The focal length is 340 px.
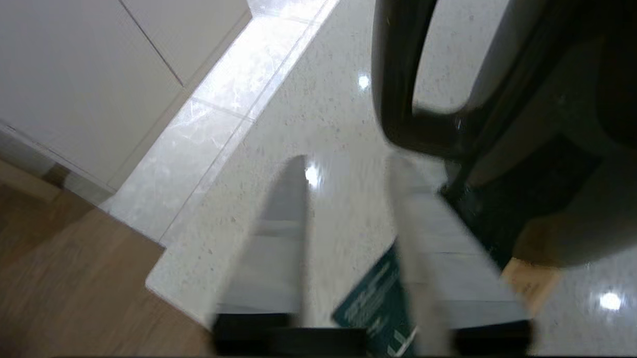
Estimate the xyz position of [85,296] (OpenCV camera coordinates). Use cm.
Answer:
(-82.6, 41.9, 118.2)

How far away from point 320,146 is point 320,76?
8.3 cm

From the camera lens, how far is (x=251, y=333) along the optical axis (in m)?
0.07

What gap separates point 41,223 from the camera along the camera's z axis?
1.35 m

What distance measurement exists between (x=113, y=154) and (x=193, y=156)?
29.0cm

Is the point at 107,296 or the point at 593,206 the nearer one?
the point at 593,206

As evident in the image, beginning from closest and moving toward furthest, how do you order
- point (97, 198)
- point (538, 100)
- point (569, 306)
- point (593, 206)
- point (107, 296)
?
point (538, 100), point (593, 206), point (569, 306), point (107, 296), point (97, 198)

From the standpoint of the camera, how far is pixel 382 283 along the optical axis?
9.68 inches

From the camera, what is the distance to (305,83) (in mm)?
342

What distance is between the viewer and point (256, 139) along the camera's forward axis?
1.056 feet

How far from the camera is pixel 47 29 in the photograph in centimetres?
96.4

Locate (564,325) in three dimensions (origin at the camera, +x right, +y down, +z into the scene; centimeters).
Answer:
(16.2, 9.7, 22.0)

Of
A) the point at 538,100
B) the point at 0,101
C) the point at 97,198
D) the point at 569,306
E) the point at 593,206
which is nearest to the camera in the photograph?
the point at 538,100

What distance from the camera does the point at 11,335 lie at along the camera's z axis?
117.0 centimetres

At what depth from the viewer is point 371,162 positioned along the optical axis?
29.0 cm

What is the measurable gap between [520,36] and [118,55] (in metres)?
1.35

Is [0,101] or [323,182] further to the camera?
[0,101]

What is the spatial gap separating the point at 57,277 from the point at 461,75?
1.51 metres

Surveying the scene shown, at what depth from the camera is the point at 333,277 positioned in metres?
0.26

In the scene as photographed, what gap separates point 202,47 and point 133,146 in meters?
0.52

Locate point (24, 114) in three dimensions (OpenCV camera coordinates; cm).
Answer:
(-86.8, -19.1, 99.0)

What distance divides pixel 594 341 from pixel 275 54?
1541 millimetres
